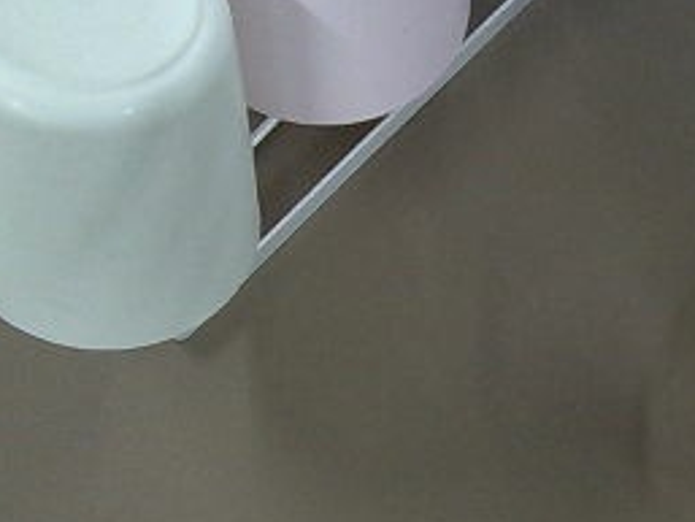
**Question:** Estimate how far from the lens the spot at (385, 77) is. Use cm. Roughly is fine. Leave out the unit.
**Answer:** 33

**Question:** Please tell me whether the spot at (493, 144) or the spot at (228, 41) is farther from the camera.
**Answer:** spot at (493, 144)

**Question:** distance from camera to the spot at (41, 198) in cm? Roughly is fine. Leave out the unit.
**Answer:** 28

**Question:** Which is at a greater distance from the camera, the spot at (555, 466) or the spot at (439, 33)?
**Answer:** spot at (555, 466)

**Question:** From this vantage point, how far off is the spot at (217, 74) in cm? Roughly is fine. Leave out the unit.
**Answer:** 28

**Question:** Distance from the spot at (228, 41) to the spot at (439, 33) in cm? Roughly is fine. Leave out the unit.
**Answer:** 7

